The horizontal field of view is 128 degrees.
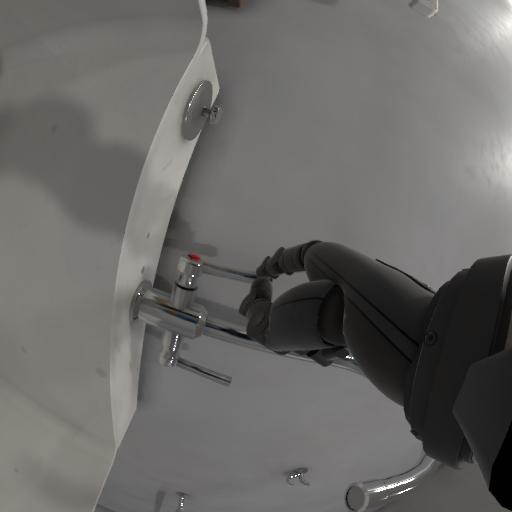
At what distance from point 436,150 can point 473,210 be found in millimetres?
154

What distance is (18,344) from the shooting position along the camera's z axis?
0.169 meters

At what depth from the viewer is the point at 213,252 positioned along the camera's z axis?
295mm

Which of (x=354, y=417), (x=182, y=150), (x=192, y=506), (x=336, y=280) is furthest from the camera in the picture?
(x=192, y=506)

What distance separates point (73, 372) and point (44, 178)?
0.702 ft

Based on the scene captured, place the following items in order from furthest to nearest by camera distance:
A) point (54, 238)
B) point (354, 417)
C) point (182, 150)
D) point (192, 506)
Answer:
point (192, 506), point (354, 417), point (182, 150), point (54, 238)

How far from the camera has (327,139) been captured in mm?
271

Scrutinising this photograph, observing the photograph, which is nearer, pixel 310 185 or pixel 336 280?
pixel 336 280

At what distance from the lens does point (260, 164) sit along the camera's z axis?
27.5 centimetres

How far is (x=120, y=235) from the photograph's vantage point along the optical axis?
0.160m

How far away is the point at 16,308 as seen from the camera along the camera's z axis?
0.159 meters

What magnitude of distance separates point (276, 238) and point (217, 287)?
0.103m

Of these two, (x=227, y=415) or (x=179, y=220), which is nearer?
(x=179, y=220)

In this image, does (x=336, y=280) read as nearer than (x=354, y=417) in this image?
Yes

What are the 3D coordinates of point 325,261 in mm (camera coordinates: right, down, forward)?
(32, 3, 103)

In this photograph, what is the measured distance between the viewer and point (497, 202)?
30.1 cm

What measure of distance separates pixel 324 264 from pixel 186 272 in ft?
0.513

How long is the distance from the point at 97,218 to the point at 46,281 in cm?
9.6

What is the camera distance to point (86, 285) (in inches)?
6.50

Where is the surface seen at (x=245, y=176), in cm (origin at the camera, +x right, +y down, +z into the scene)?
(-1.3, -10.0, 27.7)

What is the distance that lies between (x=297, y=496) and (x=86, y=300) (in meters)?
0.943

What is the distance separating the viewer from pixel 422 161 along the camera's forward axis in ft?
0.920

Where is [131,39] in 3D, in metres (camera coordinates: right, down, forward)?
(-0.109, -0.190, 0.115)
